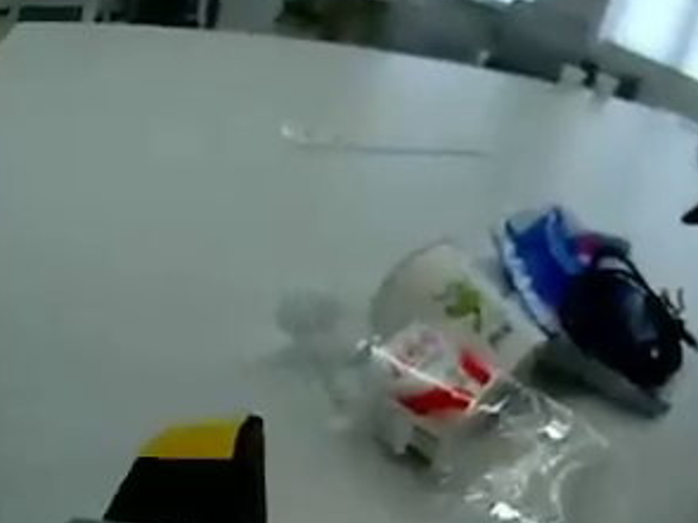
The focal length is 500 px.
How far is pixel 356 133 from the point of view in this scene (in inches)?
23.83

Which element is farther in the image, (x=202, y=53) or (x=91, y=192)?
(x=202, y=53)

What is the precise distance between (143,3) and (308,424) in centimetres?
280.3

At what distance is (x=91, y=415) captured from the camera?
21.7cm

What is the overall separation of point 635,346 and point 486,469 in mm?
134

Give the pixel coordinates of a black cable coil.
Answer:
(625, 318)

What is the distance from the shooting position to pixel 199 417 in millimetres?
234

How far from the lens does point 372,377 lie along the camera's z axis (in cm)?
21.9

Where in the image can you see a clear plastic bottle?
(486, 434)

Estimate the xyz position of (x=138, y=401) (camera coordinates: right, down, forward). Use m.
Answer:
(-0.110, 0.070, 0.232)

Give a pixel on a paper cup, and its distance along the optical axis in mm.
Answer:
(448,311), 254 mm

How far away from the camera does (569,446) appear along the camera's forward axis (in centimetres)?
24.9

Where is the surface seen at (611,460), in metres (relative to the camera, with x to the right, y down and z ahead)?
(0.140, 0.118, 0.242)

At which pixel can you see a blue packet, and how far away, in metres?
(540, 249), 0.380 metres

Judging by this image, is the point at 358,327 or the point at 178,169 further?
the point at 178,169

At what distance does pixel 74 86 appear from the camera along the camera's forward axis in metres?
0.550

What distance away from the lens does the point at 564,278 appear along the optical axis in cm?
34.9

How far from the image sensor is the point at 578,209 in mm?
551

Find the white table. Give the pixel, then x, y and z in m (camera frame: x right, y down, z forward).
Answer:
(88, 192), at (-0.218, -0.047, 0.372)

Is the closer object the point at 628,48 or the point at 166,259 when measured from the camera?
the point at 166,259

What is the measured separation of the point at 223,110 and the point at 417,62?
671 mm

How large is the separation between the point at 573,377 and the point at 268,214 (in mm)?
261
